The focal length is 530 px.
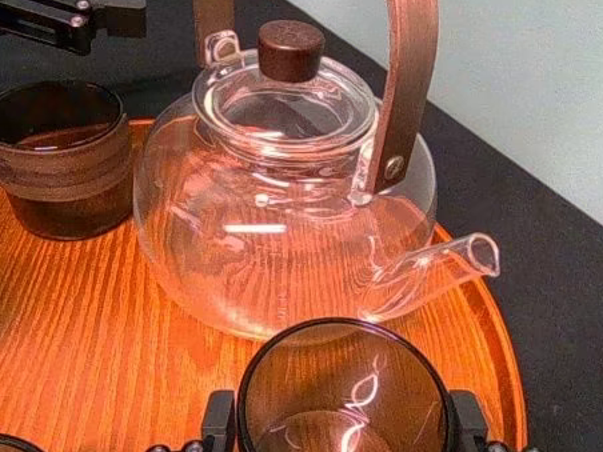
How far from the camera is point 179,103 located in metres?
0.255

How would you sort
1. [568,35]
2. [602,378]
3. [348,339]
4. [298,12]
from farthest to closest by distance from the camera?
[298,12] > [568,35] > [602,378] > [348,339]

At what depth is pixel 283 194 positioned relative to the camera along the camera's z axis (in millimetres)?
207

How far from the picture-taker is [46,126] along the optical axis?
11.87 inches

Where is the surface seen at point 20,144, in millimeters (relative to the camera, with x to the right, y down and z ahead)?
(-152, -44, 291)

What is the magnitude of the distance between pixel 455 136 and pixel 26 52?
1.187 ft

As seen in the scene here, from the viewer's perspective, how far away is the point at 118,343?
0.240m

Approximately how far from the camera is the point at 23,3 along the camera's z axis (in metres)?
0.241

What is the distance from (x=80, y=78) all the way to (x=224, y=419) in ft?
1.175

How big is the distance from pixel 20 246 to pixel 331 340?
0.620ft

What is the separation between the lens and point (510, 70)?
367 millimetres

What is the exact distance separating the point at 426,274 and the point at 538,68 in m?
0.226

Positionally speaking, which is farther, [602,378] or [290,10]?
[290,10]

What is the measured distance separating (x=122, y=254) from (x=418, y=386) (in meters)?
0.176

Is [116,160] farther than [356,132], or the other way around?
[116,160]

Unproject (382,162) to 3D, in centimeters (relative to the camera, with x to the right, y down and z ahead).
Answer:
(2.9, -2.3, 18.6)

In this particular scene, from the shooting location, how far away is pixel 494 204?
0.342 meters

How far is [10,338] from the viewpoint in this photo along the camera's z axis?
23.9cm

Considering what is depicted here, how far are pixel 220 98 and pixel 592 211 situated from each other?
0.261 m

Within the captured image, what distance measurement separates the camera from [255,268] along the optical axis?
8.40 inches

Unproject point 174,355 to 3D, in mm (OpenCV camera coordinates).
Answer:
(-57, 59, 237)

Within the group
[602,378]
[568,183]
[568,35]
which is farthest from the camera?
[568,183]
